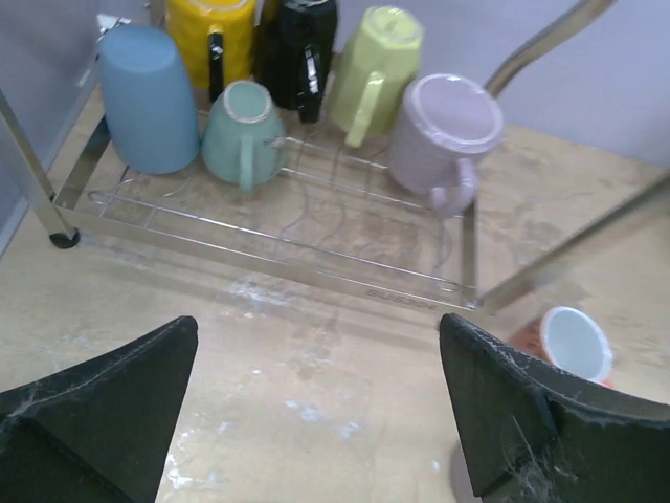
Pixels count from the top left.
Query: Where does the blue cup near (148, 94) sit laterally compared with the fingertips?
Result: left 13.7 cm
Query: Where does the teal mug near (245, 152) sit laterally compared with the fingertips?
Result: left 7.3 cm
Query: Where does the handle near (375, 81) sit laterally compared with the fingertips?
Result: right 4.3 cm
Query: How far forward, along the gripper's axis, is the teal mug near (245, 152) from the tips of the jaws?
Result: around 22.3 cm
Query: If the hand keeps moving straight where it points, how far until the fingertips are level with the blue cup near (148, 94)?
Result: around 21.8 cm
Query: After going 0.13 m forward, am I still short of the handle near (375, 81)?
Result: yes
